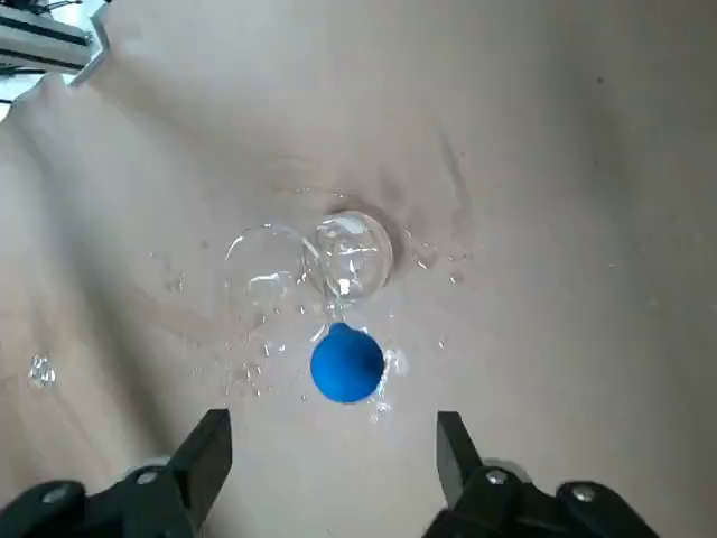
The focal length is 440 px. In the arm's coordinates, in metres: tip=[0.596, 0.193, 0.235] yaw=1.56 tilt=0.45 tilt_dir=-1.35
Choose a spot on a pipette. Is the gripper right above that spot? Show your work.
Pipette: pixel (347, 362)
Going straight down, the gripper lands at: (375, 381)
Gap right in the picture ~ -0.011 m
Gap up in the picture ~ 0.008 m
Picture right, in the arm's axes = (cos(yaw), sin(yaw)) = (cos(1.56), sin(1.56)) = (0.011, 1.000)
Picture up, in the arm's axes = (-sin(yaw), cos(yaw)) = (-1.000, 0.011)
Move = gap right * picture right + gap up * picture up = -0.011 * (0.011, 1.000) + 0.008 * (-1.000, 0.011) = (-0.008, -0.011) m
Target = tip + move = (0.596, 0.193) + (-0.008, -0.011) = (0.588, 0.182) m
Distance to move = sqrt((-0.008)**2 + (-0.011)**2) = 0.014 m
Lined up (within 0.02 m)? 0.014 < 0.02, so yes
